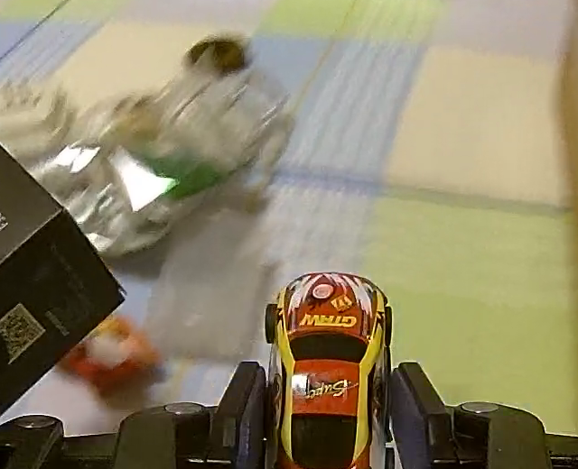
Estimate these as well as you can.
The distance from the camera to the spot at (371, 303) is 14.9 centimeters.
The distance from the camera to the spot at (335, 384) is 13.5 centimeters.
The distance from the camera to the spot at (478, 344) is 32.6 centimeters.
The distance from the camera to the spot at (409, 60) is 50.8 centimeters.
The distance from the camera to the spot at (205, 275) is 37.2 centimeters.
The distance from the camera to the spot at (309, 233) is 38.9 centimeters.
